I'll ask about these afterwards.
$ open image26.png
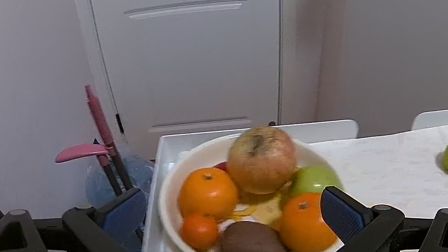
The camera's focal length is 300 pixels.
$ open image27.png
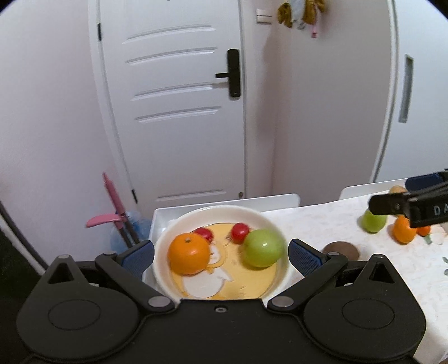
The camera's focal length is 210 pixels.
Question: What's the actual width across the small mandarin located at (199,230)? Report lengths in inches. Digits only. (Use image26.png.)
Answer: 1.4

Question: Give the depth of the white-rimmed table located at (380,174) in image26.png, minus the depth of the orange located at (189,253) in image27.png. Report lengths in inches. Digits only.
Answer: 3.8

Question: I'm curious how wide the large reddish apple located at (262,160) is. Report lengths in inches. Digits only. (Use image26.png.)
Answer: 2.8

